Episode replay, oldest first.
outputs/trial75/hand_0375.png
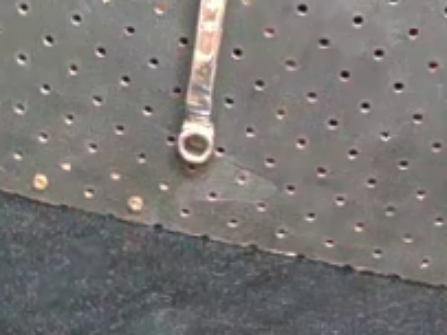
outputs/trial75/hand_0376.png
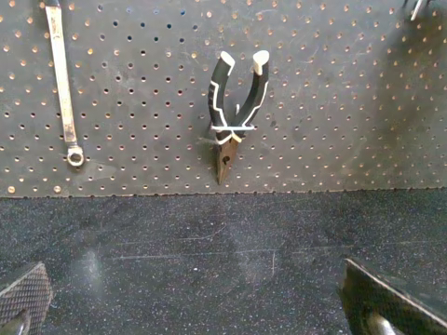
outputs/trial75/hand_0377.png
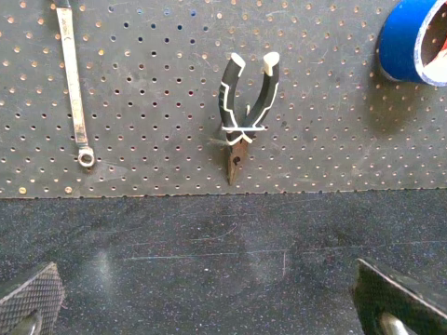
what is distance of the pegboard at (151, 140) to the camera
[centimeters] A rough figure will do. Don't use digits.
Thirty-four centimetres.
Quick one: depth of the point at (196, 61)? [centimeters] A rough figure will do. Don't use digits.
Thirty-one centimetres.
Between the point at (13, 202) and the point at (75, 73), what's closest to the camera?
The point at (75, 73).
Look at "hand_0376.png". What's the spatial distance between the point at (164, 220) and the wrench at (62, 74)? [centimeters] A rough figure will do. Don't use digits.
Nineteen centimetres.
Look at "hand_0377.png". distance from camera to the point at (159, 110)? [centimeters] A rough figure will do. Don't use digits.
Thirty-three centimetres.
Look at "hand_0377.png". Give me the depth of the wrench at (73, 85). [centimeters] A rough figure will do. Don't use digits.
Twenty-nine centimetres.
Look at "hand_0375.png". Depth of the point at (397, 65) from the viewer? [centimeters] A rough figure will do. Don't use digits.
Thirty-three centimetres.
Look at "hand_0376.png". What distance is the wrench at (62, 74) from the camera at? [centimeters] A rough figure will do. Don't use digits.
Twenty-eight centimetres.
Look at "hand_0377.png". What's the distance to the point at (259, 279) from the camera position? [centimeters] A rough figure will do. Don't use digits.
Twenty-eight centimetres.
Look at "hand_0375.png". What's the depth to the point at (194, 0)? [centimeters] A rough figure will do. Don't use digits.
Thirty-three centimetres.
